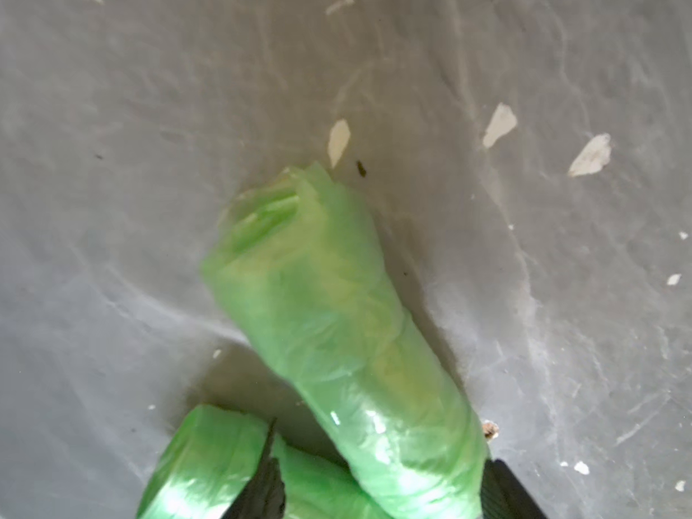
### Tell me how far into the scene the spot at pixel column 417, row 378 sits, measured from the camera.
3.8 in.

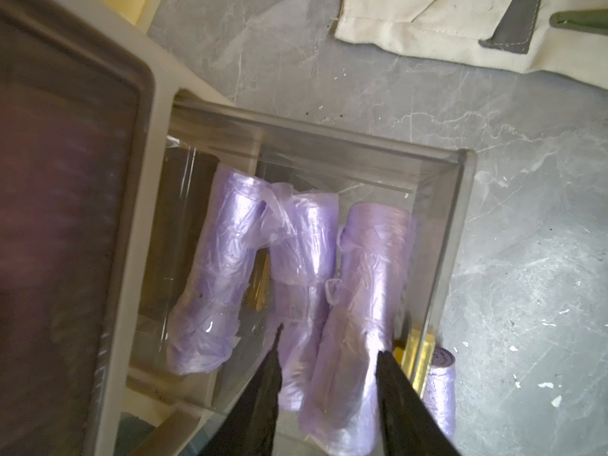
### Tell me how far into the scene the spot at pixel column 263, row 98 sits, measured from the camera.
10.1 in.

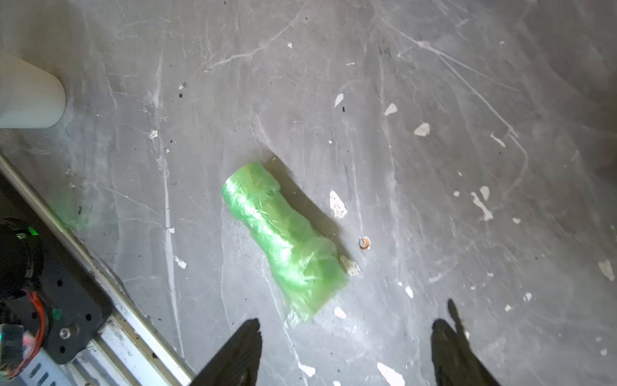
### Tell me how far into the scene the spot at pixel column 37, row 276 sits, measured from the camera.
10.8 in.

